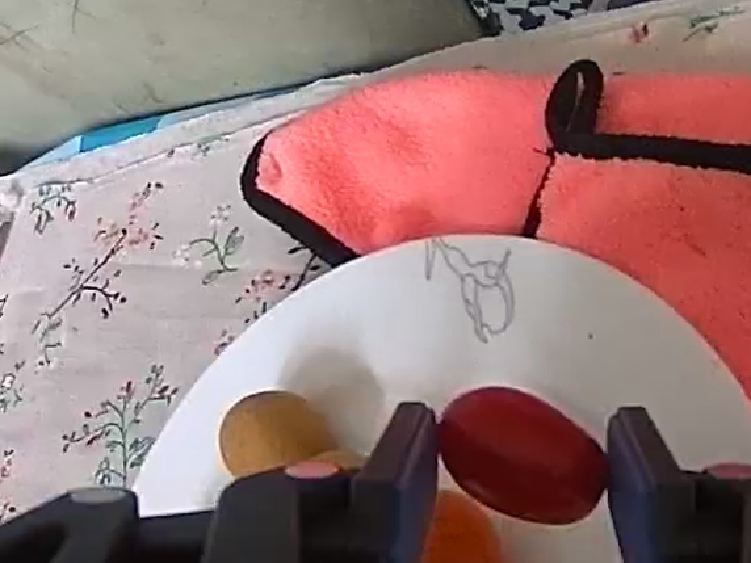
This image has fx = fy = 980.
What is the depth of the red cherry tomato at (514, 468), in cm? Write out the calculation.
True span: about 1.7 cm
Edge pixels: (494, 509), (547, 404)
Span in pixels = sqrt((547 - 494)^2 + (509 - 404)^2) = 118 px
Distance from the camera = focal length * true span / span in pixels = 980 * 1.7 / 118 = 14.1 cm
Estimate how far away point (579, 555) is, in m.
0.196
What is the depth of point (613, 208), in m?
0.218
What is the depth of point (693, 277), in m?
0.204
